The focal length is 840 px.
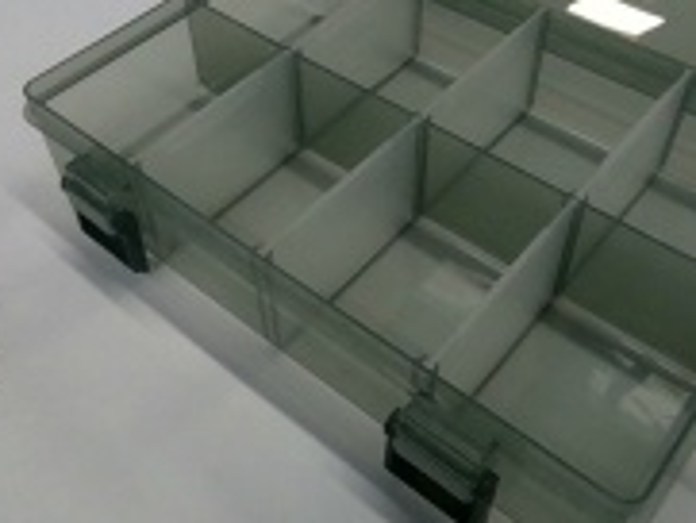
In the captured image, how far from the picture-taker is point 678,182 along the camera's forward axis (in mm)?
263

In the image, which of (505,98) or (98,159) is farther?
(505,98)

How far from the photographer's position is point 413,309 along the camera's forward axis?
235 millimetres

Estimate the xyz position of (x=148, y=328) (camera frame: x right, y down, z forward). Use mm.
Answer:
(-56, 19, 234)

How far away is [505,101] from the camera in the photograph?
0.27 m

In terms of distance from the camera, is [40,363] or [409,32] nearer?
[40,363]

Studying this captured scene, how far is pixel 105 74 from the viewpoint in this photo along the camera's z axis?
0.26 meters

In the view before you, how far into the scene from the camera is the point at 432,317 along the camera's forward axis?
23.4cm

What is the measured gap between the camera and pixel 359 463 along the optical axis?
0.21 metres

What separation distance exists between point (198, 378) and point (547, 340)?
94 millimetres

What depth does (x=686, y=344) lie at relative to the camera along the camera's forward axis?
21.5cm

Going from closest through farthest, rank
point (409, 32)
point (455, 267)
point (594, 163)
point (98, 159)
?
point (98, 159) < point (455, 267) < point (594, 163) < point (409, 32)

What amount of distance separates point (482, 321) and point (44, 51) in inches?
8.45

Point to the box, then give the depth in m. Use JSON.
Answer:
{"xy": [478, 194], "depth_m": 0.231}

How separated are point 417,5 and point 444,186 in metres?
0.08

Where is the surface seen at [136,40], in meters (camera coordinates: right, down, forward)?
(-0.067, -0.070, 0.259)

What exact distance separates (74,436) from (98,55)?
11.3 cm

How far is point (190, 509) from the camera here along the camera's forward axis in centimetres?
20.1
